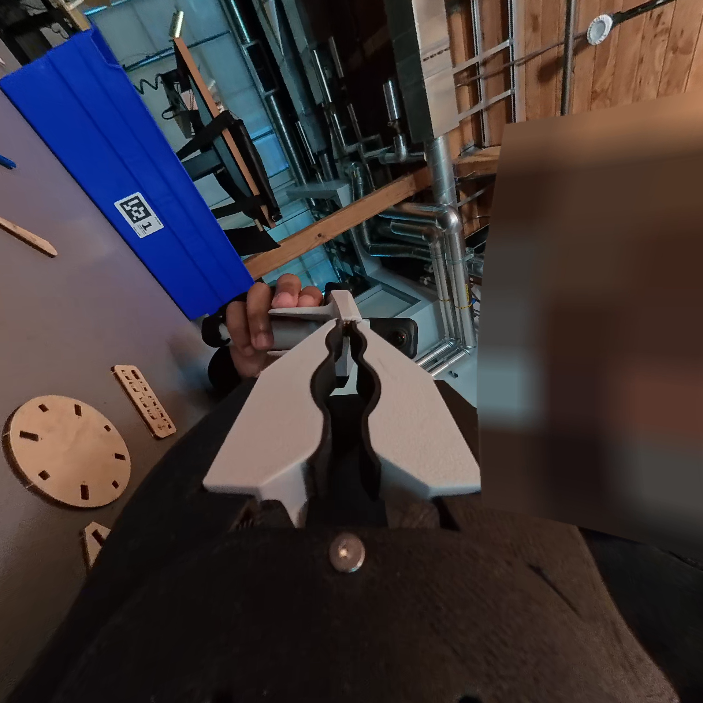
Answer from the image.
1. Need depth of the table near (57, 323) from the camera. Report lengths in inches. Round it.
Maybe 6 inches.
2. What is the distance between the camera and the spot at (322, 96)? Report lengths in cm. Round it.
Somewhere near 391 centimeters.
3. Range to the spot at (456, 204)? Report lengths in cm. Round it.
Estimated at 280 centimeters.
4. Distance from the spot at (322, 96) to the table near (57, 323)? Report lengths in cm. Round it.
504 centimeters or so.
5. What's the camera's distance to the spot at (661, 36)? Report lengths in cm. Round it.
Depth: 168 centimeters.
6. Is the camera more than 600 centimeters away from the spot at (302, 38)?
no
